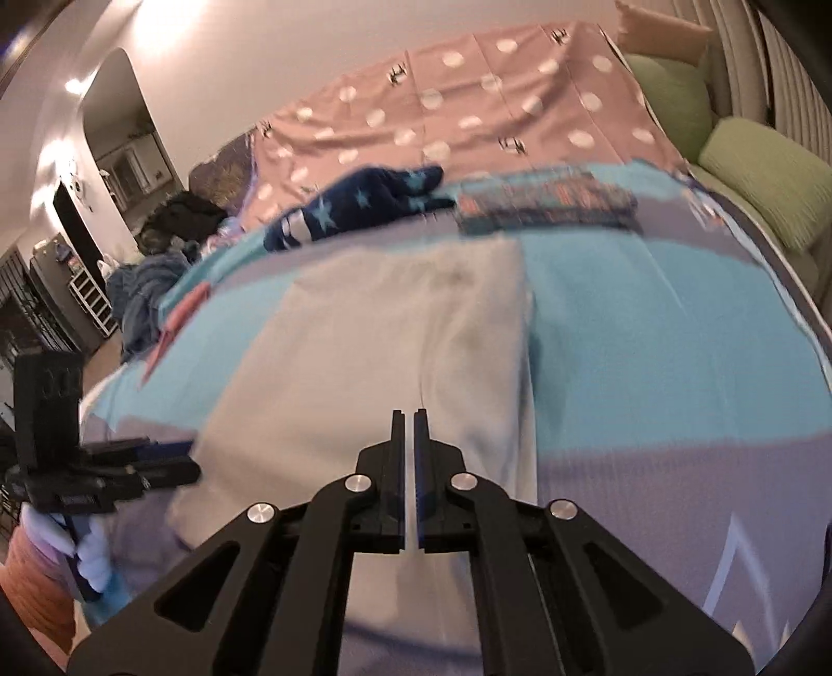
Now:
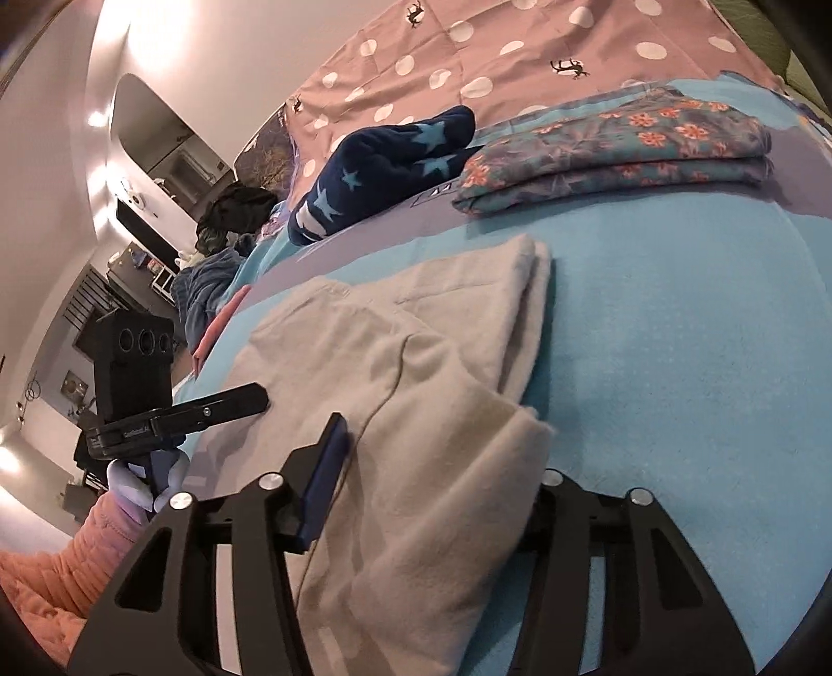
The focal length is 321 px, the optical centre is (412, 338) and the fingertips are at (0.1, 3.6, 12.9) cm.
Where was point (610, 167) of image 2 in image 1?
[541, 211]
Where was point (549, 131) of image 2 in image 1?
[510, 190]
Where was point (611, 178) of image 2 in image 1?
[541, 217]
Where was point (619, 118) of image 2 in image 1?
[549, 186]
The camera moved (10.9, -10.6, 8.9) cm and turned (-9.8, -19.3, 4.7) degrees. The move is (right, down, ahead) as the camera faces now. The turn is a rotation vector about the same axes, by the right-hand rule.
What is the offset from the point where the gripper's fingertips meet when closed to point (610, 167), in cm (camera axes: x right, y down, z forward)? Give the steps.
Match in image 1: (541, 211)
Lens distortion: too large to triangulate
Estimated depth ≈ 12.7 cm
Right of the camera ≈ 10.5 cm
Down from the camera ≈ -9.1 cm
Offset = (right, down, depth) - fingertips = (10.5, -9.1, 12.7) - (0.1, 3.6, 12.9) = (10.4, -12.7, -0.2) cm
Would the fingertips close on that exact spot? no
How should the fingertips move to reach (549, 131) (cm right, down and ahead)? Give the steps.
Match in image 1: (510, 190)
Lens distortion: too large to triangulate
Estimated depth ≈ 15.7 cm
Right of the camera ≈ 8.6 cm
Down from the camera ≈ -13.0 cm
Offset = (right, down, depth) - fingertips = (8.6, -13.0, 15.7) - (0.1, 3.6, 12.9) = (8.5, -16.6, 2.8) cm
Would the fingertips close on that exact spot? no
